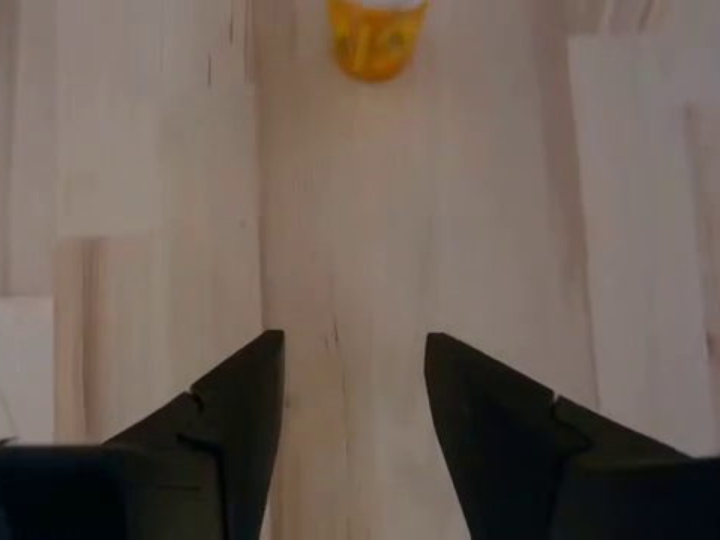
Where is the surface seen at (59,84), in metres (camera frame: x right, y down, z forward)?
(-0.137, -0.085, 0.210)

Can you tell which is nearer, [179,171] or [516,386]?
[516,386]

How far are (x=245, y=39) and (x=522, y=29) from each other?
124mm

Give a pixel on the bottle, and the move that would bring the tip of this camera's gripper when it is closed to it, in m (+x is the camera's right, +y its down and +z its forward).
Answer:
(378, 30), offset (0.006, -0.109, 0.071)

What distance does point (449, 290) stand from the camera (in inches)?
8.27

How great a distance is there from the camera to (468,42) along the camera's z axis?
0.726ft

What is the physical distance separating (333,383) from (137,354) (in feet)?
0.279

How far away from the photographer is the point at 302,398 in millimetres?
202

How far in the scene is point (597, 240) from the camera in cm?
21.6

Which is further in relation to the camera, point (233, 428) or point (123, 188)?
point (123, 188)

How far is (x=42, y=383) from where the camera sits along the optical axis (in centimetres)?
19.7

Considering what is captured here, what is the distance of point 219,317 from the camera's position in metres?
0.204

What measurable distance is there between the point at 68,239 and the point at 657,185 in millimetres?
257

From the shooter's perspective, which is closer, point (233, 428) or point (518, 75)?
point (233, 428)

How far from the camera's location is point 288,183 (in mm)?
211

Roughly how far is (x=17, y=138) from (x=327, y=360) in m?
0.172

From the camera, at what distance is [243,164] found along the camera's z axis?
8.29 inches

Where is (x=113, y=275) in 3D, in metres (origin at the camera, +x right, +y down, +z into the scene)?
(-0.108, 0.002, 0.203)
